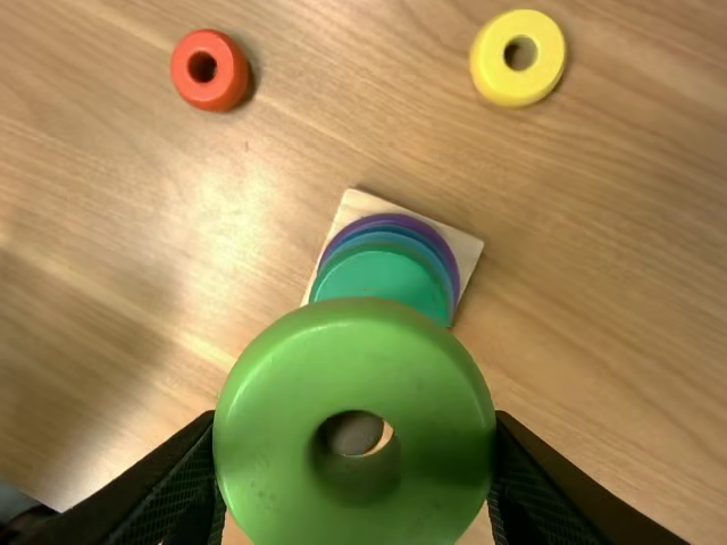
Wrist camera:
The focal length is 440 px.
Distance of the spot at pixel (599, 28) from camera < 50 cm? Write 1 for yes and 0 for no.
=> 1
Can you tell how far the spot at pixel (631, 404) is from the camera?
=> About 27.2 cm
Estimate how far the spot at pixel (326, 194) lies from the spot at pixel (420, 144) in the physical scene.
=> About 6.3 cm
